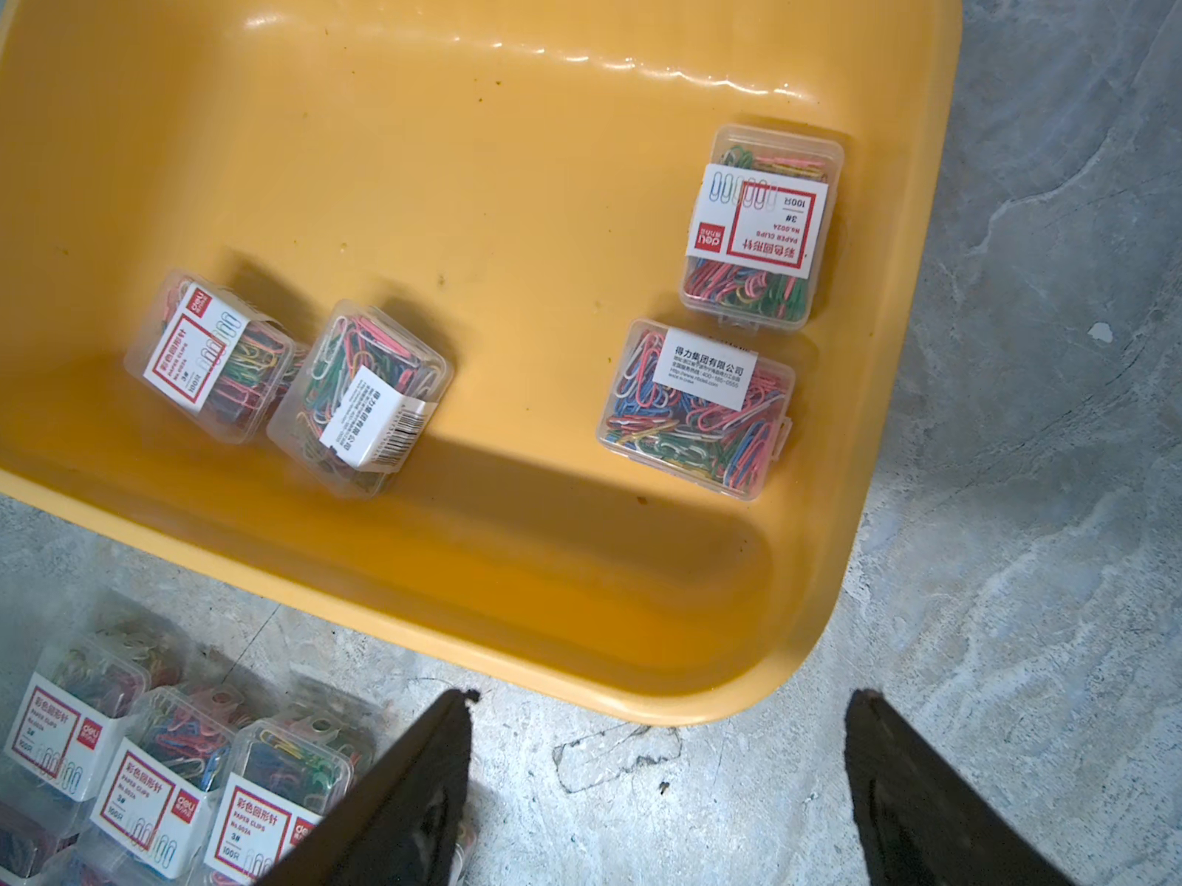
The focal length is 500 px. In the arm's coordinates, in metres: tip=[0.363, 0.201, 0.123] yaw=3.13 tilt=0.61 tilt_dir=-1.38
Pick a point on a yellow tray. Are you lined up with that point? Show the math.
Yellow tray: at (439, 161)
Where the gripper would land, going straight down: (686, 617)
Gap right in the image ≈ -0.120 m
Gap up in the image ≈ 0.192 m
Image right, in the arm's axes = (cos(yaw), sin(yaw)) = (cos(3.13), sin(3.13)) = (-1.000, 0.012)
Image up, in the arm's axes = (-sin(yaw), cos(yaw)) = (-0.012, -1.000)
Move = gap right × image right + gap up × image up = -0.120 × (-1.000, 0.012) + 0.192 × (-0.012, -1.000) = (0.118, -0.193) m
Goal = tip + move = (0.363, 0.201) + (0.118, -0.193) = (0.481, 0.008) m
Length of the move = √(0.118² + (-0.193)²) = 0.226 m
Lined up (within 0.02 m)? 0.226 ≥ 0.02, so no
